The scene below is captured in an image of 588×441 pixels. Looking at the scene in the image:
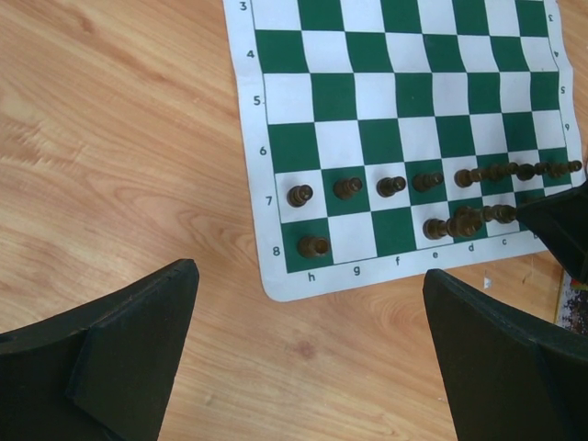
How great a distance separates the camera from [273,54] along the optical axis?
301 mm

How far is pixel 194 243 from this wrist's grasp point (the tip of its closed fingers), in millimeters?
148

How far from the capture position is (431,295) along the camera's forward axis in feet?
0.45

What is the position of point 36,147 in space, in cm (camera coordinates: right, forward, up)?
(-16.3, 25.5, 4.6)

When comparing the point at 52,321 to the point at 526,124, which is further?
the point at 526,124

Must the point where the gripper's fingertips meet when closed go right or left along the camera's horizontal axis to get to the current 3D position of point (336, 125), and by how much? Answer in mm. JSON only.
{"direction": "right", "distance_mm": 28}

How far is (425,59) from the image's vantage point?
0.34 m

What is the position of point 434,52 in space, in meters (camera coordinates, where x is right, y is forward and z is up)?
(0.122, 0.340, 0.146)

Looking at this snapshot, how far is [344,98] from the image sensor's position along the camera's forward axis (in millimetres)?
314

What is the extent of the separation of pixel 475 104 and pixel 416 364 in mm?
233

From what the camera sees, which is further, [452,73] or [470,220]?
[452,73]

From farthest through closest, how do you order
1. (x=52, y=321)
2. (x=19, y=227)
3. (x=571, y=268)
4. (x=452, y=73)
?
(x=452, y=73)
(x=571, y=268)
(x=19, y=227)
(x=52, y=321)

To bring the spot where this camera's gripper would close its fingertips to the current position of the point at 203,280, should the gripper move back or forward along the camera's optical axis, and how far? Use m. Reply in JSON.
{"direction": "forward", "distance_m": 0.128}

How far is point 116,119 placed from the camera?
269 mm

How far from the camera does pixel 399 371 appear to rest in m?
0.31

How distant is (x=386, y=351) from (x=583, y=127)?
306 millimetres

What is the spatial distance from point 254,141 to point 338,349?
0.17 m

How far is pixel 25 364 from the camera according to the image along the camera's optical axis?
0.06m

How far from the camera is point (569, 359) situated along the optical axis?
6.4cm

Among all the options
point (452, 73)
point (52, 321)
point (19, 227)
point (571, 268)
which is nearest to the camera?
point (52, 321)

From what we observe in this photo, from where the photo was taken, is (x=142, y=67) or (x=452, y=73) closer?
(x=142, y=67)

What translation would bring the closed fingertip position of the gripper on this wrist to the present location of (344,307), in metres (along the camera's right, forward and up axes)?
(0.034, 0.155, -0.047)

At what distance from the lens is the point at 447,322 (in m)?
0.12

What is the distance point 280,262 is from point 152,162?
113 mm

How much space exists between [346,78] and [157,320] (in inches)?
10.20

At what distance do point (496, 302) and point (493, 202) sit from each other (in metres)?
0.28

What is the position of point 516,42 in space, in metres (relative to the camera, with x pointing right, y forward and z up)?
(0.212, 0.367, 0.169)
